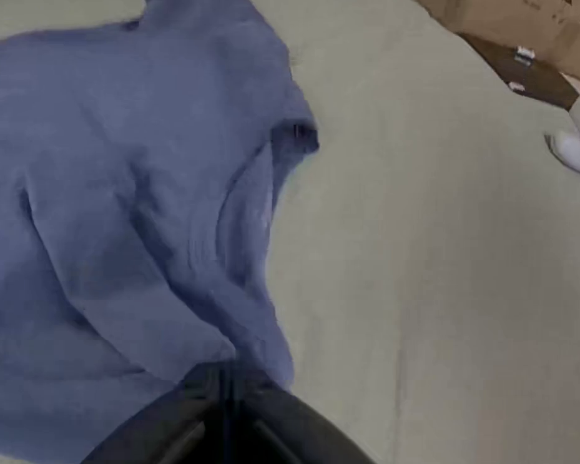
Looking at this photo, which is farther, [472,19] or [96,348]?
[472,19]

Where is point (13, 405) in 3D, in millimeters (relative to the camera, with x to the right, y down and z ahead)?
(-149, 101, 141)

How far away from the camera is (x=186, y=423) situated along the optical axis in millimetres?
72

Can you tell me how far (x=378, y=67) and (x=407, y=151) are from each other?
134 millimetres

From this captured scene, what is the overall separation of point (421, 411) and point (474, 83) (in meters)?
0.41

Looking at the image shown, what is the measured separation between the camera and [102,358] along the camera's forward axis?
0.17m

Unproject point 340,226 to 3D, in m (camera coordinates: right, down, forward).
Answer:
(0.036, -0.004, 0.250)

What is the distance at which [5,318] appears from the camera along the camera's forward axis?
0.533 feet

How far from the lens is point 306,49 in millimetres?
370

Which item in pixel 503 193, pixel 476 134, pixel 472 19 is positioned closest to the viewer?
pixel 503 193

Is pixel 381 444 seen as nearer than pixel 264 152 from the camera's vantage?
Yes

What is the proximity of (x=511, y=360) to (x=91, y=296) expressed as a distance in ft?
0.92

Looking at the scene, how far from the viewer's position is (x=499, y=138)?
0.35 meters

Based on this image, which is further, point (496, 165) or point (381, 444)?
point (496, 165)

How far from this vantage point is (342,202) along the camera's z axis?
261 millimetres

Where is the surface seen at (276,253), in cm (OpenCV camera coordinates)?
(-0.8, 1.4, 23.0)

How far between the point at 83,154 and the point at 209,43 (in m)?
0.18

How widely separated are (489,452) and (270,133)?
0.911 feet

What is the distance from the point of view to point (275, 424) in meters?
0.07

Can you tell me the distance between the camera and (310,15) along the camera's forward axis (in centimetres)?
42.6

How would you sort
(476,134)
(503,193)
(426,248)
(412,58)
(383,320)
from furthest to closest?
(412,58), (476,134), (503,193), (426,248), (383,320)

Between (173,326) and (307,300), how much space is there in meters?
0.08

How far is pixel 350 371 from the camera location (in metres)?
0.20
